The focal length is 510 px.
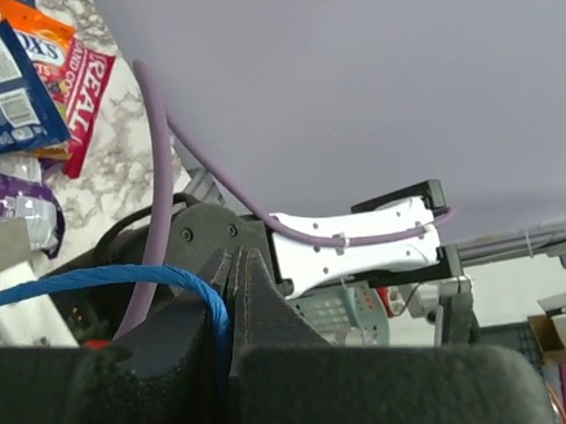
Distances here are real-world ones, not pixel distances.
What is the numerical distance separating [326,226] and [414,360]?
13.87 inches

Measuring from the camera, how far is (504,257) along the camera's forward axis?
34.80 inches

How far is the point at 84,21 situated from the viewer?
0.742 metres

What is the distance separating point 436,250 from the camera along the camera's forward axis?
44.8 cm

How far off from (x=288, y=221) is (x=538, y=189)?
2.051 feet

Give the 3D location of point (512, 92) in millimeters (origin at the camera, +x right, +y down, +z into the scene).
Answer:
(339, -177, 758)

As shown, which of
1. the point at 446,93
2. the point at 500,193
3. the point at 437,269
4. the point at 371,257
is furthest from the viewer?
the point at 500,193

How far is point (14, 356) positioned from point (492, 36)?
79.8 cm

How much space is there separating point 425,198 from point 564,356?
2672 mm

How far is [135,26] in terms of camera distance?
2.692 feet

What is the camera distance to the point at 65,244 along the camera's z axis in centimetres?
61.8

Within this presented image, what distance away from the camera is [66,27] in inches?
22.80

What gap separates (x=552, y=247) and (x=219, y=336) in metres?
0.873

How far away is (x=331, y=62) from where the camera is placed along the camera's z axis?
2.599ft

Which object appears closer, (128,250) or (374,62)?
(128,250)

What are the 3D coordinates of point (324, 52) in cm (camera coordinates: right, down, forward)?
(6.5, -24.9, 78.5)

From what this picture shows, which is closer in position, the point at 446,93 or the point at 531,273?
the point at 446,93

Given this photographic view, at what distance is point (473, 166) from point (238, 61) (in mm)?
421

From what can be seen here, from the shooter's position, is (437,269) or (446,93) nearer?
(437,269)

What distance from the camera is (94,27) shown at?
2.499 ft

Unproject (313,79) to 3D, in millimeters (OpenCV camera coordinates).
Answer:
(48, -214, 814)

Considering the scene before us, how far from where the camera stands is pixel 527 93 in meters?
0.754

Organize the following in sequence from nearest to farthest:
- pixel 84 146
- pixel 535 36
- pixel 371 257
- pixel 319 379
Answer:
1. pixel 319 379
2. pixel 371 257
3. pixel 84 146
4. pixel 535 36
